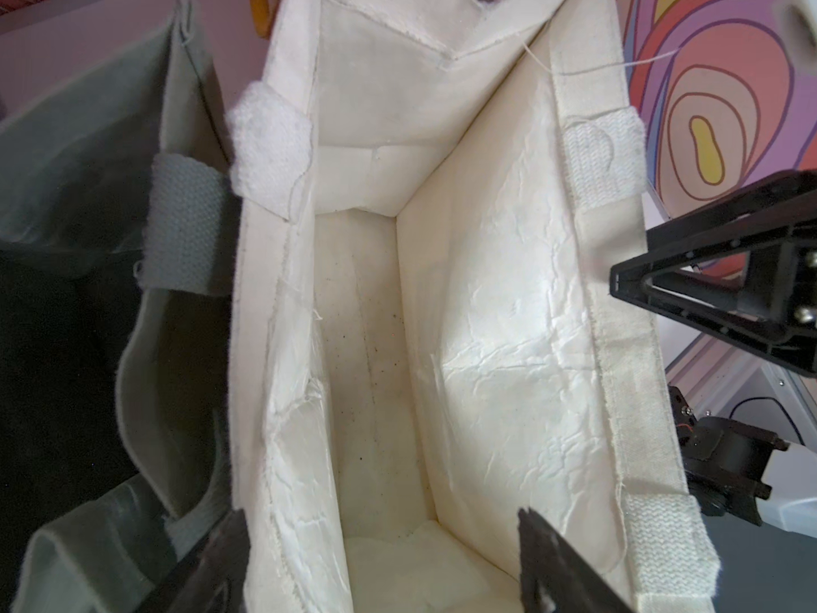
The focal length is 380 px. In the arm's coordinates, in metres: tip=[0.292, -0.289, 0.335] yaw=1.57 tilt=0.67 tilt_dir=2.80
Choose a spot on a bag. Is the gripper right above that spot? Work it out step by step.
Bag: at (449, 385)
Spot straight below the gripper: (332, 466)
Error right in the image ≈ 0.103 m
Error up in the image ≈ 0.034 m
Image right, in the arm's axes = (cos(yaw), sin(yaw)) = (cos(1.57), sin(1.57)) = (0.001, 1.000)
Image up, in the arm's axes = (-sin(yaw), cos(yaw)) = (-1.000, 0.001)
Move = error right × image right + error up × image up = 0.103 × (0.001, 1.000) + 0.034 × (-1.000, 0.001) = (-0.034, 0.103) m
Goal = tip + move = (0.292, -0.289) + (-0.034, 0.103) = (0.258, -0.186) m
Length of the move = √((-0.034)² + 0.103²) = 0.108 m
Lined up (within 0.02 m)? 0.108 ≥ 0.02, so no
